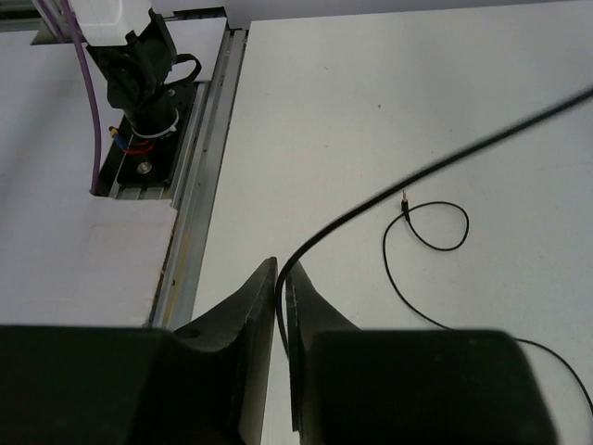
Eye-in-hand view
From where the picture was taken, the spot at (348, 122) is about 19 in away.
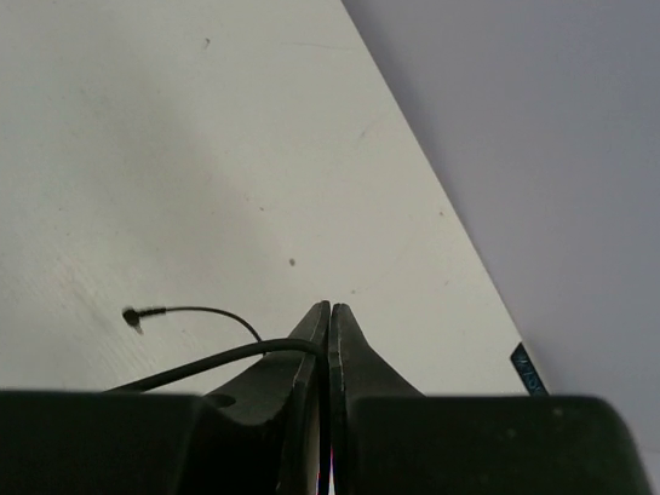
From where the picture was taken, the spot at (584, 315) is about 21 in away.
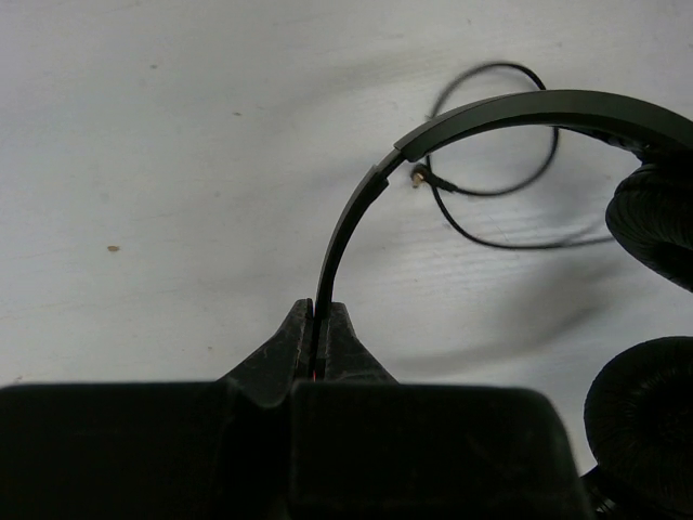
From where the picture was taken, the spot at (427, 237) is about 9 in away.
